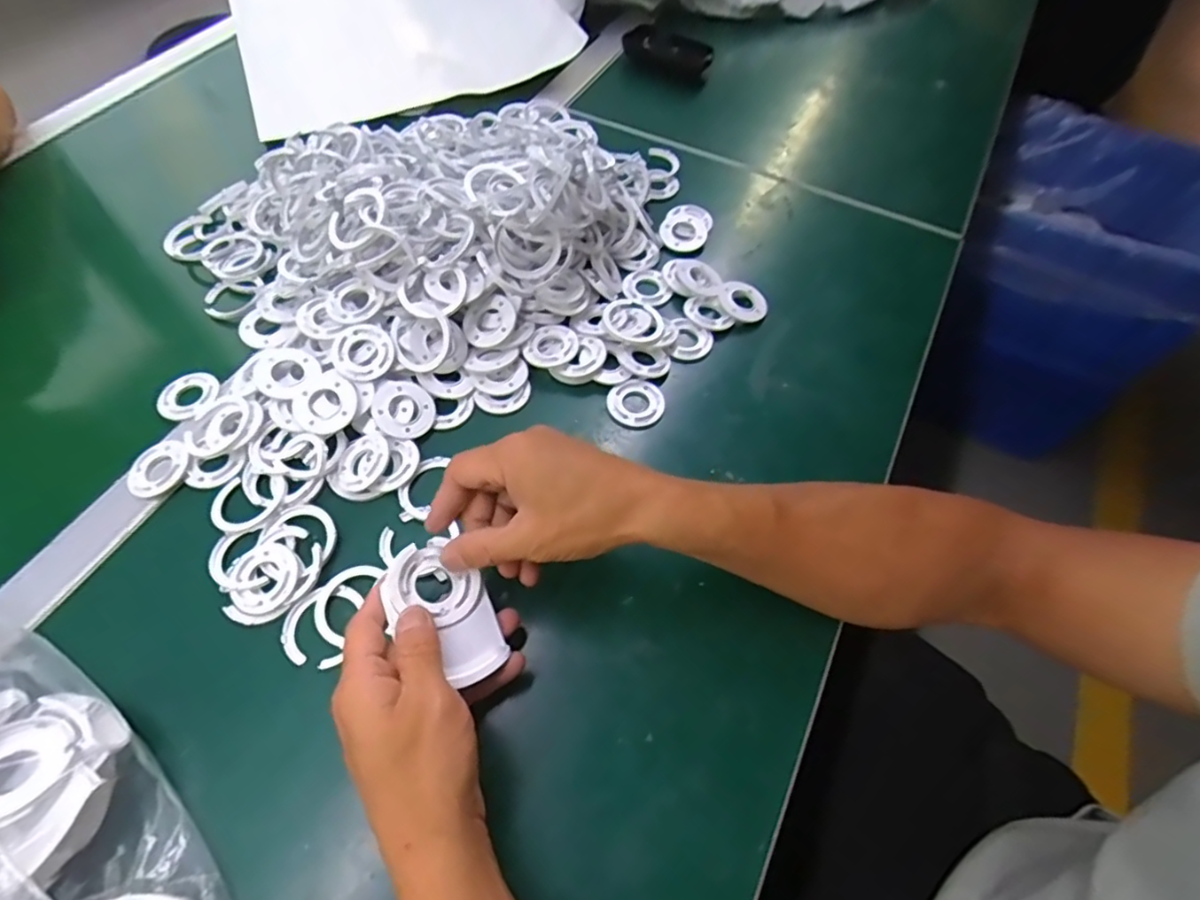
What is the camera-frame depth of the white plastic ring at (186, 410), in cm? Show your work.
Edges: (159, 414), (217, 379)
Actual size across the line of sight ≈ 5.2 cm
Apparent size = √((217 − 159)² + (414 − 379)²) = 68 px
Focal length ≈ 600 px
Distance from the camera = focal length × actual size / apparent size = 600 × 5.2 / 68 = 45.9 cm
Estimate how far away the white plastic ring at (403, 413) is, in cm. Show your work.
Edges: (370, 409), (436, 409)
Actual size across the line of sight ≈ 4.9 cm
Apparent size = 436 − 370 = 66 px
Distance from the camera = focal length × actual size / apparent size = 600 × 4.9 / 66 = 44.5 cm
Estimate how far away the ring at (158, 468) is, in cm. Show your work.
Edges: (128, 490), (188, 450)
Actual size across the line of sight ≈ 5.1 cm
Apparent size = √((188 − 128)² + (490 − 450)²) = 72 px
Distance from the camera = focal length × actual size / apparent size = 600 × 5.1 / 72 = 42.5 cm
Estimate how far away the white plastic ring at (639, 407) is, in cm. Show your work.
Edges: (606, 403), (665, 403)
Actual size across the line of sight ≈ 4.6 cm
Apparent size = 665 − 606 = 59 px
Distance from the camera = focal length × actual size / apparent size = 600 × 4.6 / 59 = 46.8 cm
